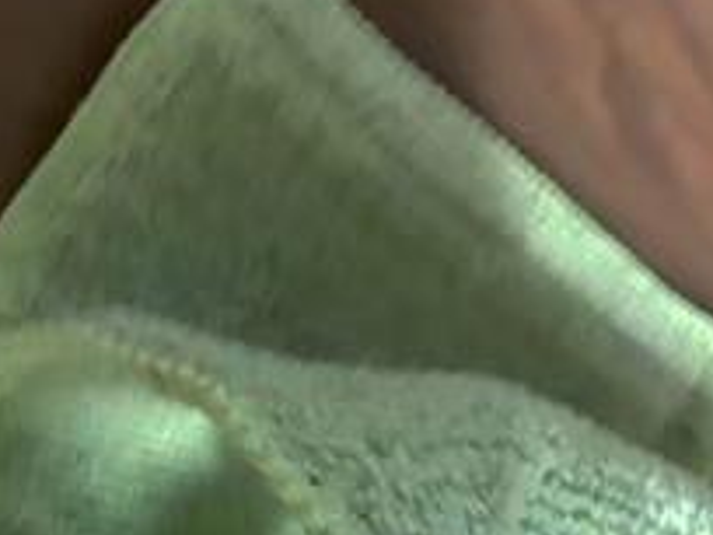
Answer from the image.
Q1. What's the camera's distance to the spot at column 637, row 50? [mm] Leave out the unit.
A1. 194

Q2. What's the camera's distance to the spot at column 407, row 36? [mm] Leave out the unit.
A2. 160

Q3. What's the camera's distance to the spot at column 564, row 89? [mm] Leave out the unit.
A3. 185

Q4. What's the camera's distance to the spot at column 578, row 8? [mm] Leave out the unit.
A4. 182

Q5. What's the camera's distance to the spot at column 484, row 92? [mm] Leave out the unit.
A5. 173

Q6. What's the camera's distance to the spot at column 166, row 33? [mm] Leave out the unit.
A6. 134

